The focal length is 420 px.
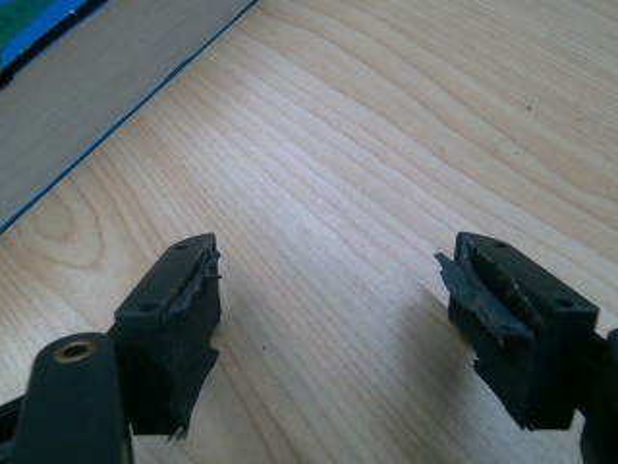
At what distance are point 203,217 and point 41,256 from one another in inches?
1.78

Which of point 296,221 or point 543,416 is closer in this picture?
point 543,416

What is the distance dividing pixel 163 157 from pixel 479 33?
0.440 feet

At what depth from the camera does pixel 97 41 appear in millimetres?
118

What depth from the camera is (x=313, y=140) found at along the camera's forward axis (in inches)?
5.44

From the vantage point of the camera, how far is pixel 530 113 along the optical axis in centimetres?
14.7

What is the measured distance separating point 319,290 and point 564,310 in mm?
60

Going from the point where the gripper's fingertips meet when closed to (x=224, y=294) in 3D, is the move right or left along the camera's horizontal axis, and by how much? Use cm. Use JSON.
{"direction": "left", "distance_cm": 2.8}

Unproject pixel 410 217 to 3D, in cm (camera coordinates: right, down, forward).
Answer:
(3.0, -0.4, 12.3)

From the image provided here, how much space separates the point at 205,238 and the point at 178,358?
30 millimetres

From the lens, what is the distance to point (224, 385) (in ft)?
0.321

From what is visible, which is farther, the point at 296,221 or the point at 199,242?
the point at 296,221

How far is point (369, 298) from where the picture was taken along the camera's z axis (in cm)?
11.0

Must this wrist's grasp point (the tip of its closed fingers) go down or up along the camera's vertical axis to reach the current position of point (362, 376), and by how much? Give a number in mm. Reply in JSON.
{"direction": "down", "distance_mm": 28}

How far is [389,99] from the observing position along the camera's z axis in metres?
0.149

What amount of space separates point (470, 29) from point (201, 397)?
6.64 inches

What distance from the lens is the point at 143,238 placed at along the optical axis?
11.7 cm

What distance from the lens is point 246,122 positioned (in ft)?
0.464

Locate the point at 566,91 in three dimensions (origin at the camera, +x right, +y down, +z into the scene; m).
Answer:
(0.094, -0.051, 0.154)

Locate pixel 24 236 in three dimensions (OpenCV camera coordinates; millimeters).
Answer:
(-81, 1, 116)

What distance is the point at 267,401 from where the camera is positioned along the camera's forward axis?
9.6 cm

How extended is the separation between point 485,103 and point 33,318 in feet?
0.508

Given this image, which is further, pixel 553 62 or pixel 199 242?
pixel 553 62

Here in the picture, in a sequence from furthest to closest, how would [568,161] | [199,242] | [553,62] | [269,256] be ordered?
[553,62], [568,161], [269,256], [199,242]

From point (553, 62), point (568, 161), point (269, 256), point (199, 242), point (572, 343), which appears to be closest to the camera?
point (572, 343)

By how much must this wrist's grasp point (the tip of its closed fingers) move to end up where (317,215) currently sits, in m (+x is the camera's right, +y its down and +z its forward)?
(-0.004, -0.011, 0.011)

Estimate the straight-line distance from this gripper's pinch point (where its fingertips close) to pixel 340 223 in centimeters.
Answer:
1.3
